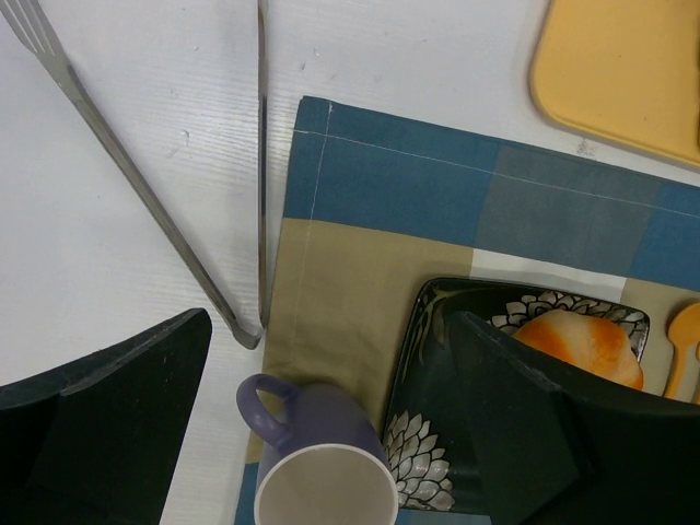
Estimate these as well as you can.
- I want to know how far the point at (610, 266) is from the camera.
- Somewhere near 33.9 cm.
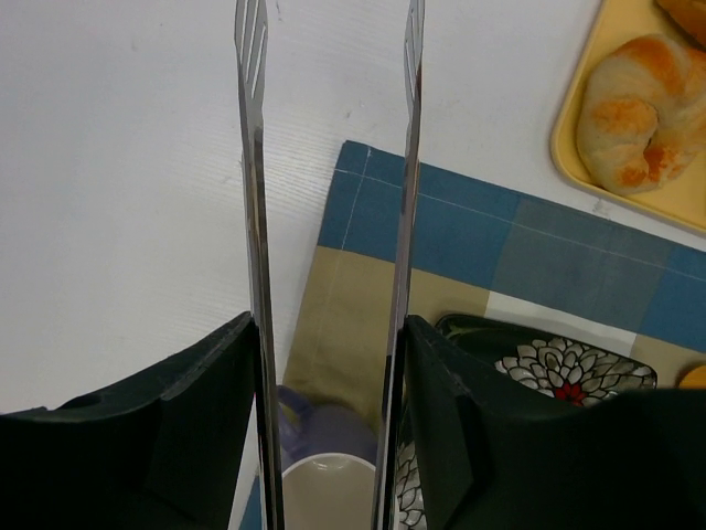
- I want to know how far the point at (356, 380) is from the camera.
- Somewhere near 34.9 cm.
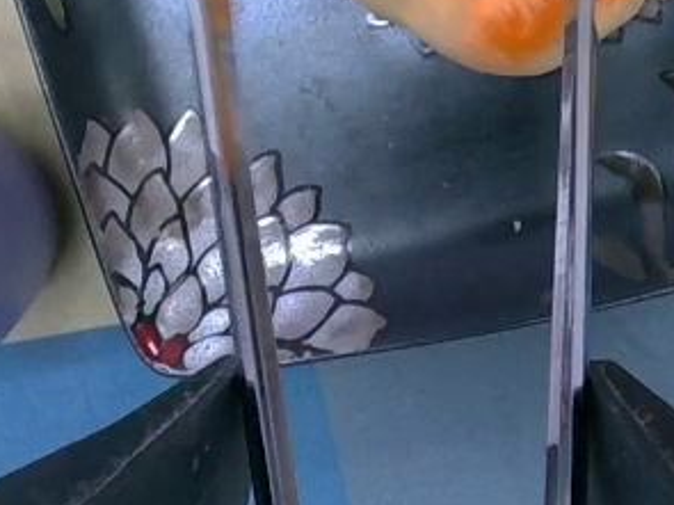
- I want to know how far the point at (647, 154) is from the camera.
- Somewhere near 24.0 cm.
